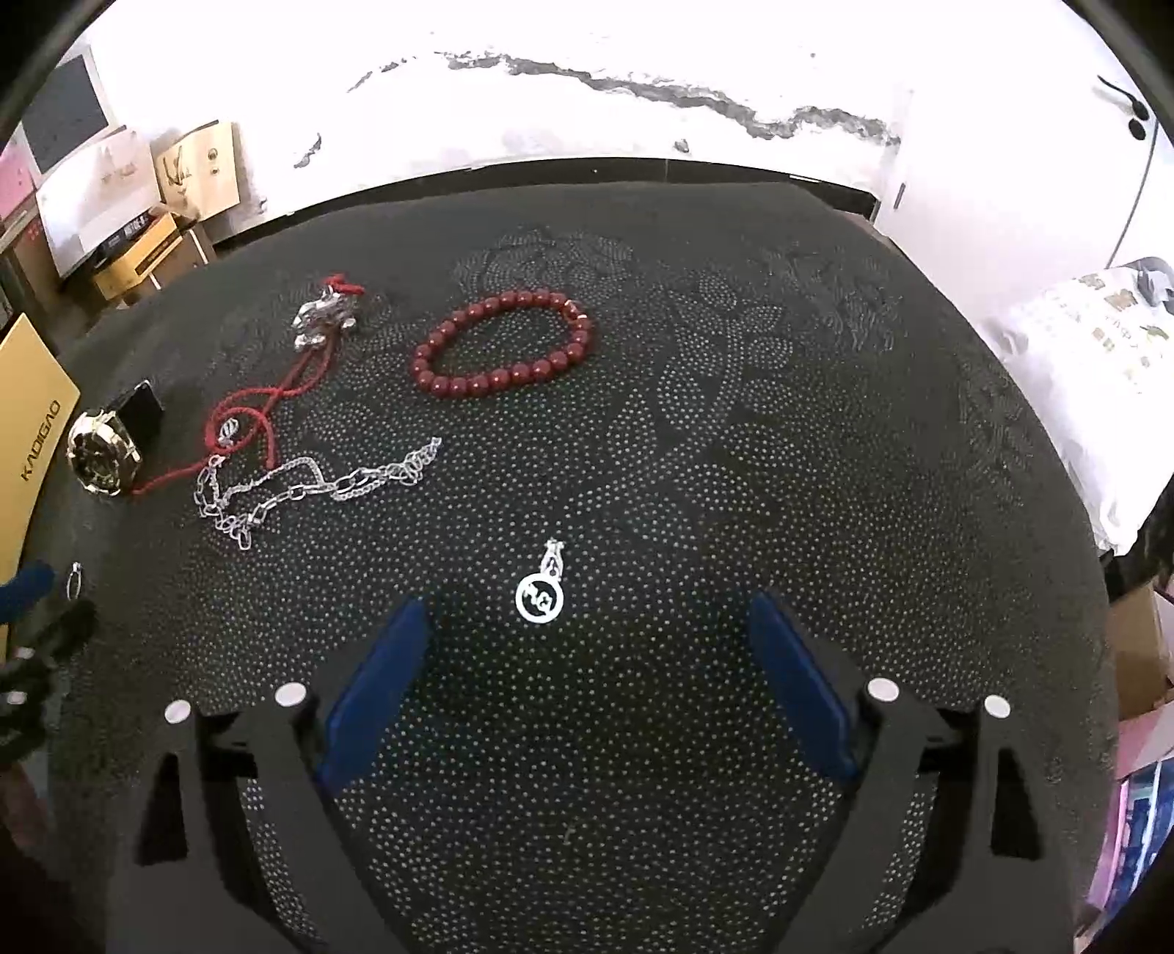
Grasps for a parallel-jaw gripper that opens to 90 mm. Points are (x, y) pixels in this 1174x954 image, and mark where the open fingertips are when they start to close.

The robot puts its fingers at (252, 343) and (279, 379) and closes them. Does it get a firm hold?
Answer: No

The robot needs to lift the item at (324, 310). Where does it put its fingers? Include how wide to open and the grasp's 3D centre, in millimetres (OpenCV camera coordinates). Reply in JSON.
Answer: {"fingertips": [[290, 328], [386, 310]], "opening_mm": 57, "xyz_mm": [-121, -76, 178]}

